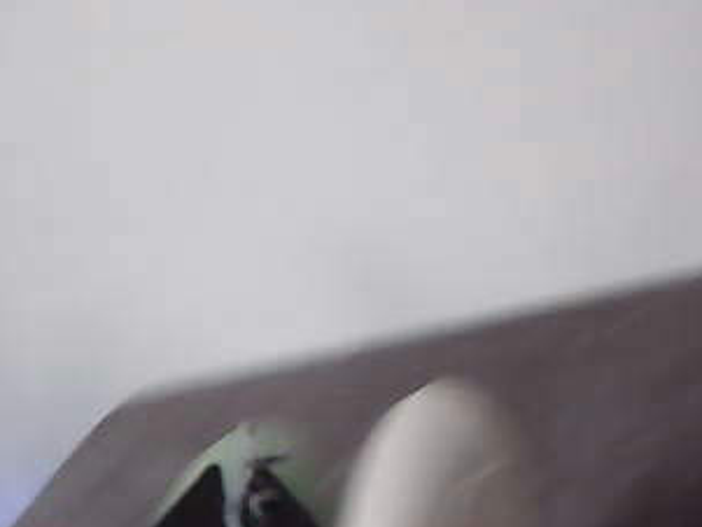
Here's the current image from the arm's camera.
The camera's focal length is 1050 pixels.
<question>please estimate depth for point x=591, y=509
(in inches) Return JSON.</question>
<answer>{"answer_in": 26.6}</answer>
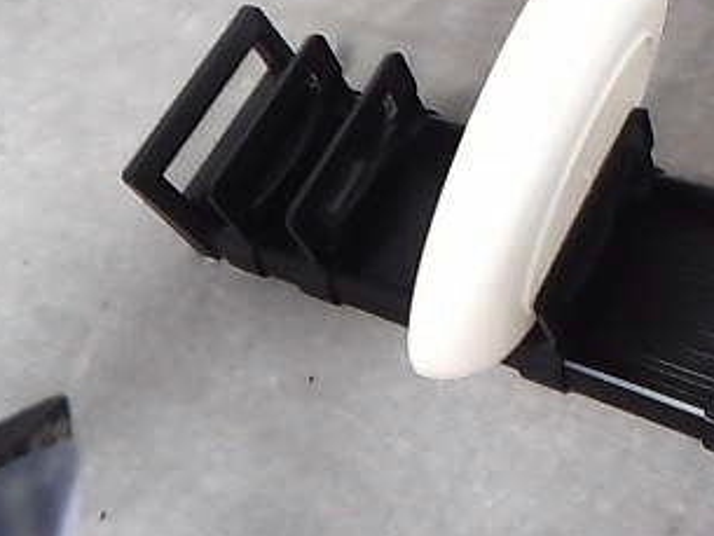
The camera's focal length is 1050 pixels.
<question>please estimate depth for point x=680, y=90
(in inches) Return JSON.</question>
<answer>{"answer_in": 20.8}</answer>
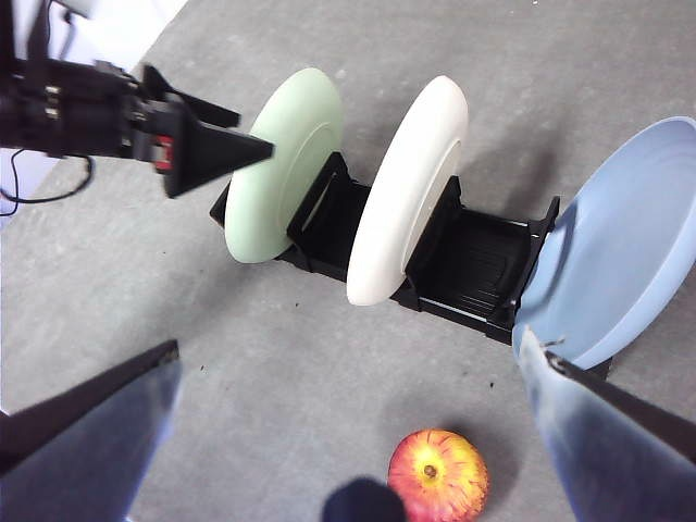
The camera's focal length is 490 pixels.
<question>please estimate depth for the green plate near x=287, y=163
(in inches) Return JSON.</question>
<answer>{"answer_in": 16.5}</answer>
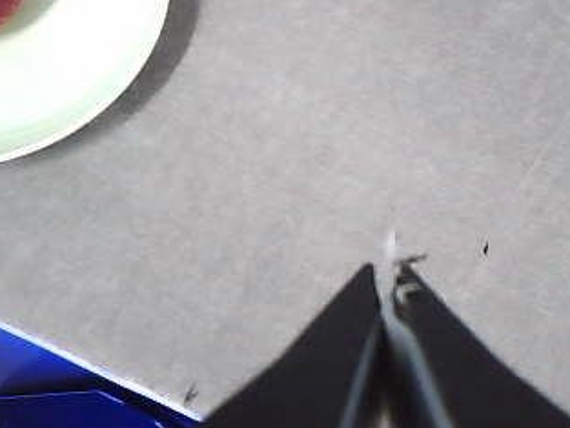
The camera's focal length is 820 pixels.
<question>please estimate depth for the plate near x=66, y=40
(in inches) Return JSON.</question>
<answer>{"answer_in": 18.3}</answer>
